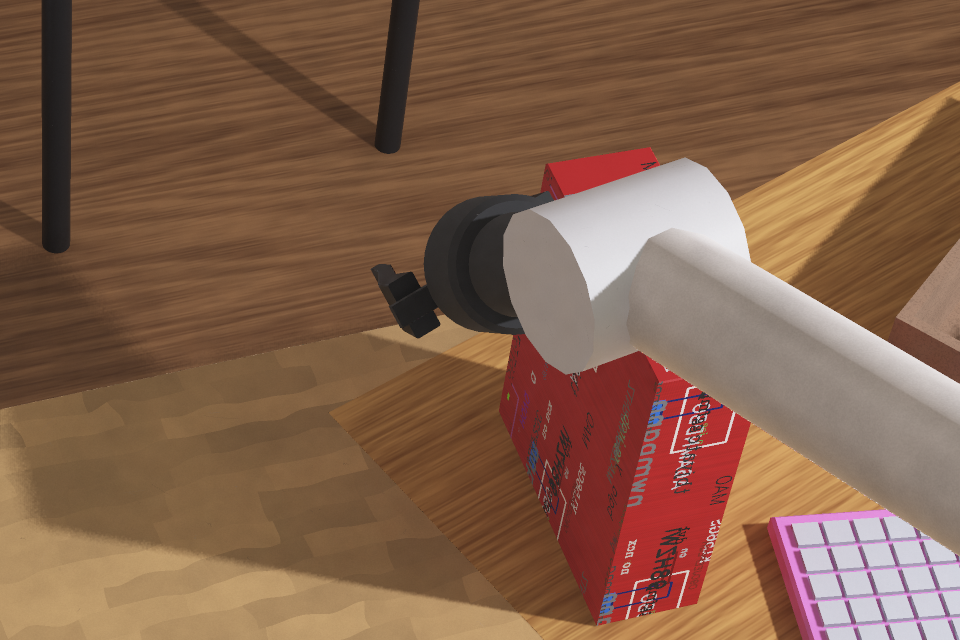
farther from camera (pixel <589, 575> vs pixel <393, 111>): pixel <393, 111>
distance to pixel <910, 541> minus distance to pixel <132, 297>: -1.1 metres
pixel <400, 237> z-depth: 2.7 metres
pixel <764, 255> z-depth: 1.7 metres
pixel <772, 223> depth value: 1.7 metres
